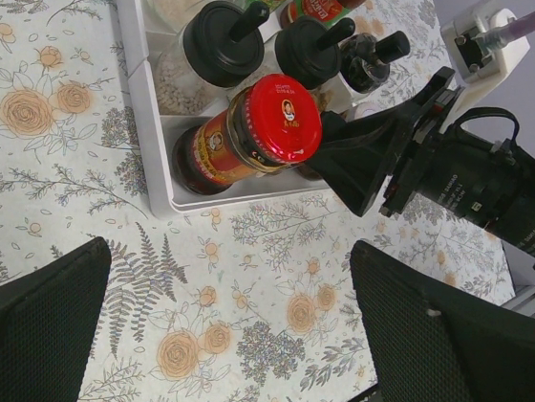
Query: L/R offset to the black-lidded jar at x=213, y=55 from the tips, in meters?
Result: 0.015 left
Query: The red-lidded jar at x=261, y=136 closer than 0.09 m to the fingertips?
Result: no
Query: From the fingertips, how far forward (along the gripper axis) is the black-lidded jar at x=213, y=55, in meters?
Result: 0.191
